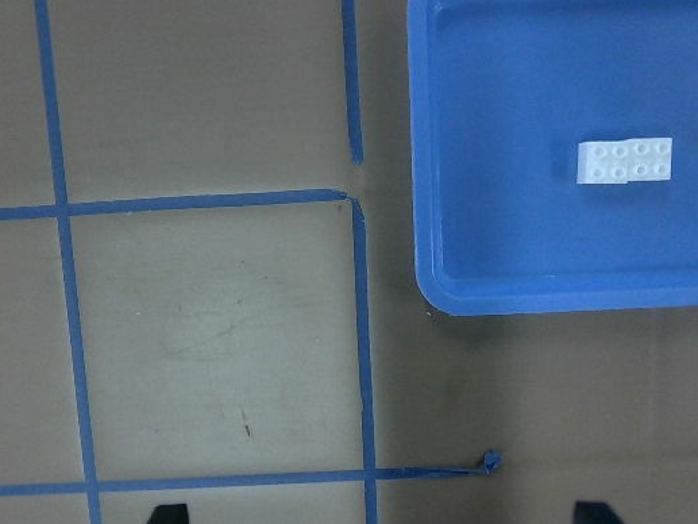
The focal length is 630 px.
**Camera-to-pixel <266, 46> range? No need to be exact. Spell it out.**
fifty centimetres

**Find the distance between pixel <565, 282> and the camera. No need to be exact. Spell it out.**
fifty-one centimetres

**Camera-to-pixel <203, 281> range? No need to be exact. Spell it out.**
fifty-one centimetres

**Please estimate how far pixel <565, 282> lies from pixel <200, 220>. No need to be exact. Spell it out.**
thirty centimetres

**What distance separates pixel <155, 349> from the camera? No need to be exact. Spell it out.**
fifty-two centimetres

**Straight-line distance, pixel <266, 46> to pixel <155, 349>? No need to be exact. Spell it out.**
twenty-six centimetres

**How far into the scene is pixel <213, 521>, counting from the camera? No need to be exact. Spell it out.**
fifty-three centimetres

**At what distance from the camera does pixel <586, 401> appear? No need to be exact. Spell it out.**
fifty-two centimetres

